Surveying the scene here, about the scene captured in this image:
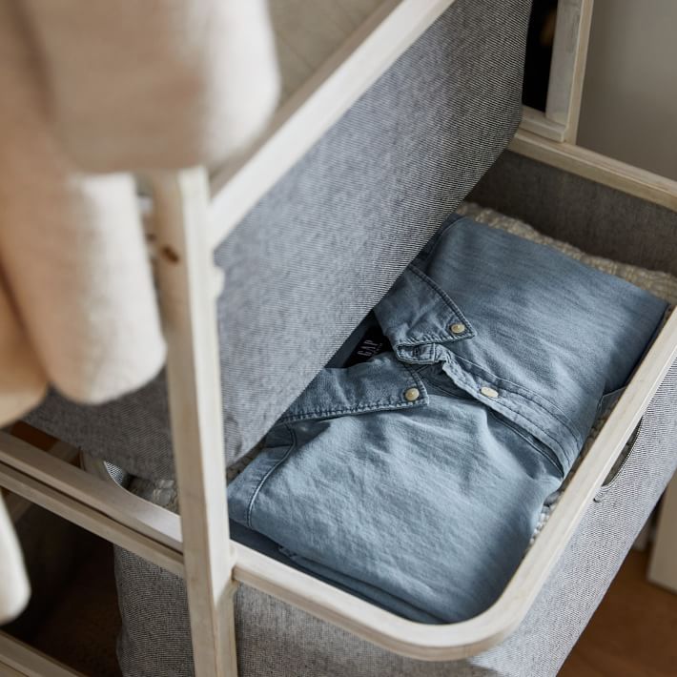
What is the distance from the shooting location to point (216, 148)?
396 mm

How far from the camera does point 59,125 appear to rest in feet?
1.34

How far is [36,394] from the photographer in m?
0.54

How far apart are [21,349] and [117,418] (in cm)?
18

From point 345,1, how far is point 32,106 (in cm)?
35

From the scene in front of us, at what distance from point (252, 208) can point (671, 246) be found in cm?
61

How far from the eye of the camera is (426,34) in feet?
2.50

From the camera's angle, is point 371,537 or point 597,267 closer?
point 371,537

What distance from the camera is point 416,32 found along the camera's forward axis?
0.72 metres

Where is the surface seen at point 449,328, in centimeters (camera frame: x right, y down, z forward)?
(10, -1, 97)

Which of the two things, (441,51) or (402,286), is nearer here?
(441,51)

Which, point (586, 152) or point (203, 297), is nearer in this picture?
point (203, 297)

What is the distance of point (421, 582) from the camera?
0.81 m

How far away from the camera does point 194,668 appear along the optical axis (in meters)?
0.90

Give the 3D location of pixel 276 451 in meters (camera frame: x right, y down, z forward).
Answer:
(-0.05, 0.10, 0.92)

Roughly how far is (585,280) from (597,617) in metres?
0.54

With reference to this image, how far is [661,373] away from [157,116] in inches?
24.8

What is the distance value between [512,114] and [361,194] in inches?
11.8

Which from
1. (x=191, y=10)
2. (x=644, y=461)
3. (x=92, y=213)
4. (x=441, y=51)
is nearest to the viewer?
(x=191, y=10)

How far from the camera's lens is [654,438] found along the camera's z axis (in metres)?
0.96

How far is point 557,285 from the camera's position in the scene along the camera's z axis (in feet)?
3.34

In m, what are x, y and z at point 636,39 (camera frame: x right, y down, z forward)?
(0.31, -0.31, 1.12)

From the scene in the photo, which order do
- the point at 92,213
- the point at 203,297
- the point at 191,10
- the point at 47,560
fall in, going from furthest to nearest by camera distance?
the point at 47,560
the point at 203,297
the point at 92,213
the point at 191,10
